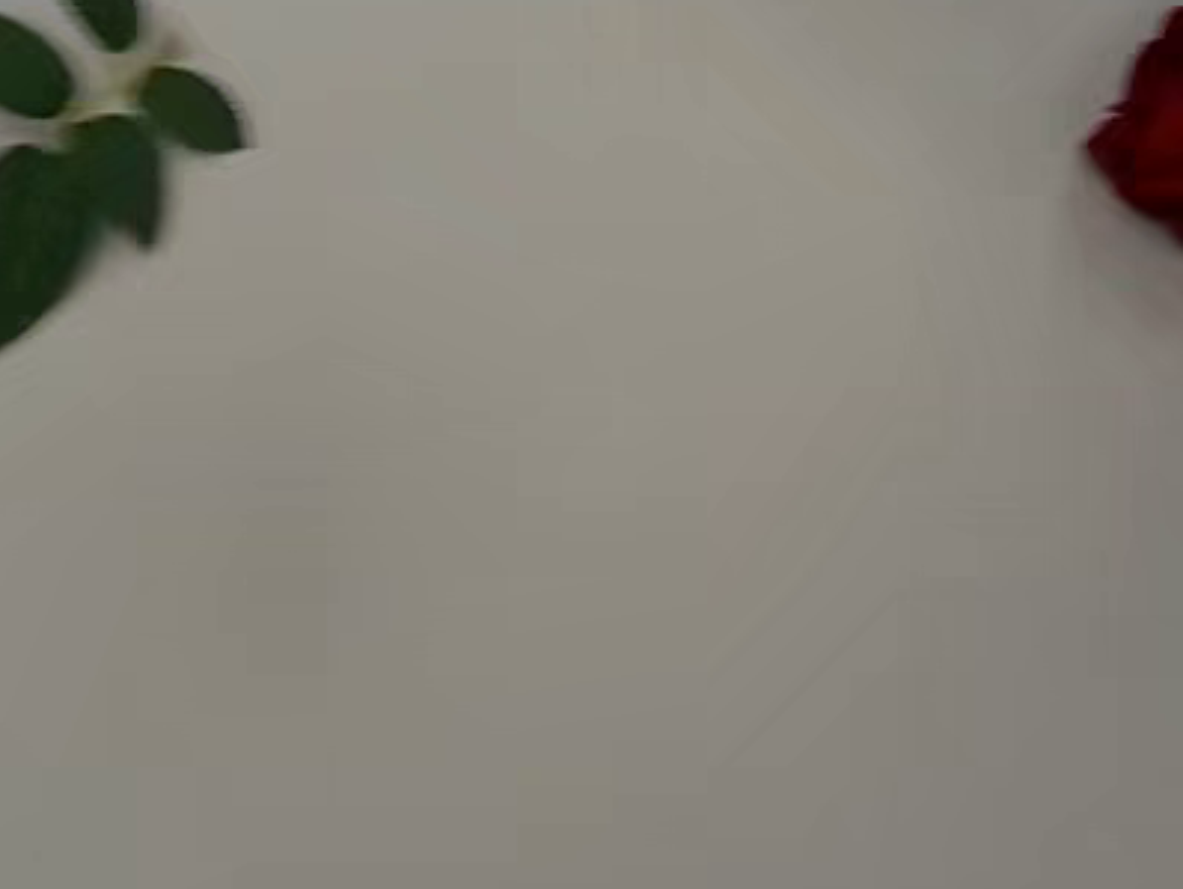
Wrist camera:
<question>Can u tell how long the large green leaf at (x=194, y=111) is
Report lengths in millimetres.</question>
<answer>42</answer>
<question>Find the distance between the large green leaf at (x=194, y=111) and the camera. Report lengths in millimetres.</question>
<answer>419</answer>
